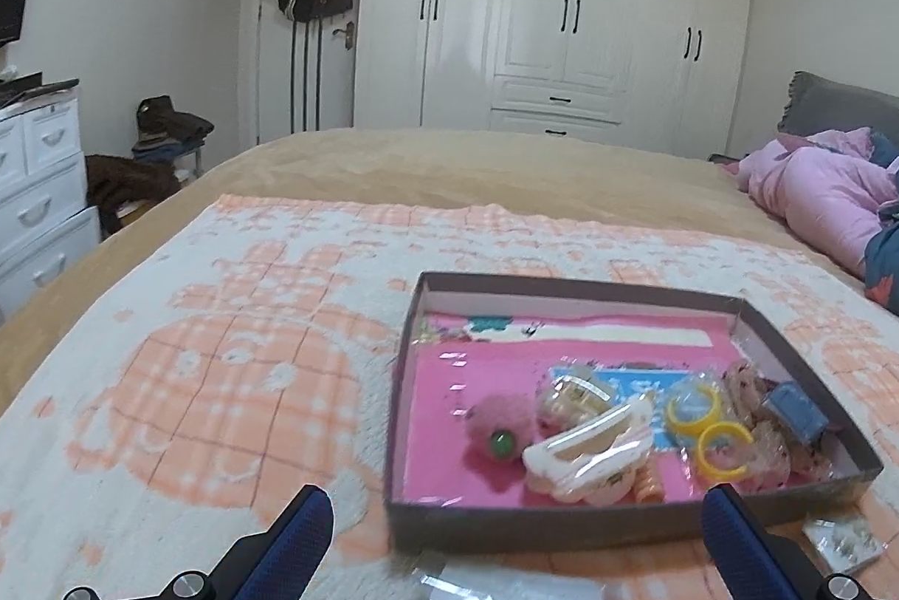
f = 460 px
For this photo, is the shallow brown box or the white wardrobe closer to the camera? shallow brown box
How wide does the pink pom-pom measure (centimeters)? 3.5
